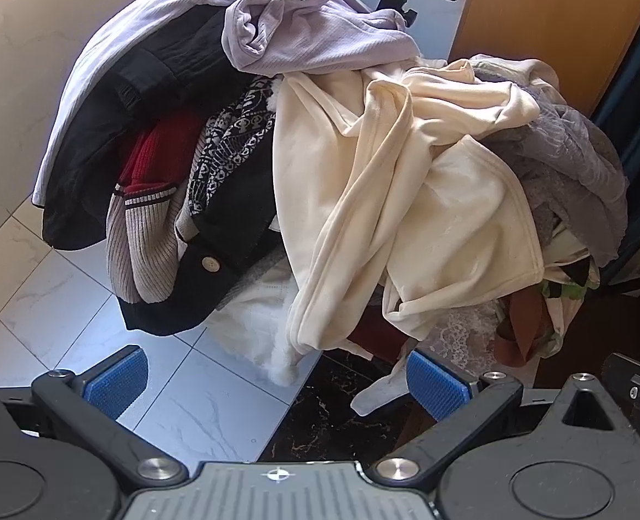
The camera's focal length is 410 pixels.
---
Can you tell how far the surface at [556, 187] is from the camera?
Somewhere near 16.8 inches.
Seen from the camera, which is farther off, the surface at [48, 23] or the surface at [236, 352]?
The more distant is the surface at [48, 23].
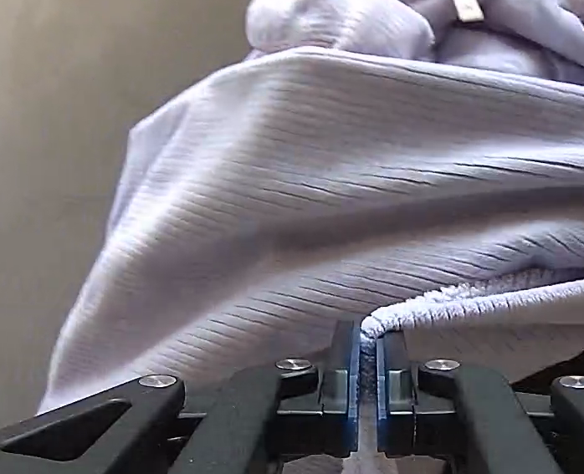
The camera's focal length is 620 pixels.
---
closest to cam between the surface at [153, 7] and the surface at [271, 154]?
The surface at [271, 154] sits closer.
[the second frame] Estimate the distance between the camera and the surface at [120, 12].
Roughly 39.1 inches from the viewpoint.
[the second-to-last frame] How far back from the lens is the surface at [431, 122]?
15.4 inches.
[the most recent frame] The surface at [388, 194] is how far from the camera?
Depth: 6.7 inches.
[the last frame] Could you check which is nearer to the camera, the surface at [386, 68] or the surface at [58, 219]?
Closer: the surface at [386, 68]
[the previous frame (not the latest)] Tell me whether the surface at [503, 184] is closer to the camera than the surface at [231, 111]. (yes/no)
Yes.
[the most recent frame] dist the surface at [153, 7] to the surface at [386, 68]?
Close to 37.7 inches.
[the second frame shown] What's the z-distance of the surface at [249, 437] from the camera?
It's roughly 3.0 inches from the lens.
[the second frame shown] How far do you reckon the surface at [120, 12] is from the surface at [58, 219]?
Looks like 15.2 inches.
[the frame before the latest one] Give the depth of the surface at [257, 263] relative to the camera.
Estimated at 20.9 inches.
